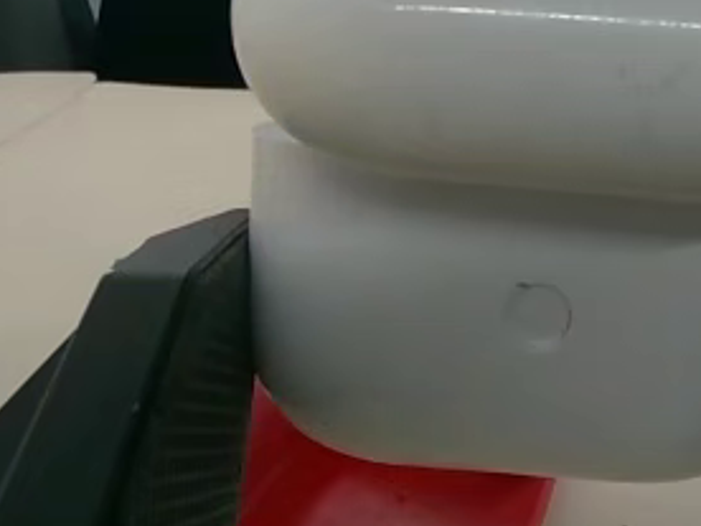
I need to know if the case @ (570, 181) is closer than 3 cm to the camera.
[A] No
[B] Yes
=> [A] No
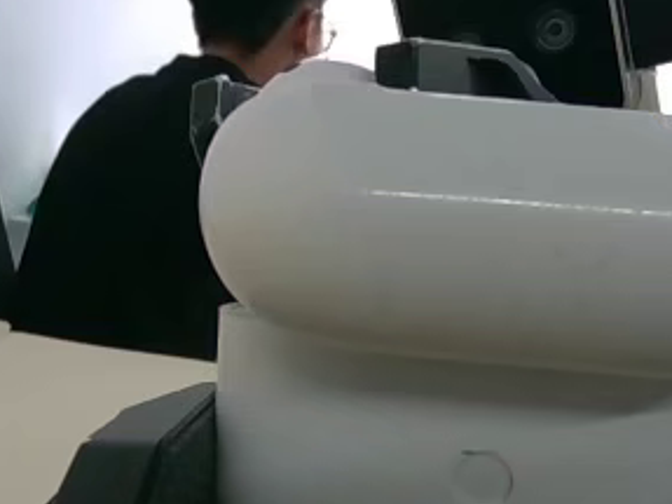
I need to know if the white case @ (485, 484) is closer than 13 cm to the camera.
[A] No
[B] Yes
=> [B] Yes
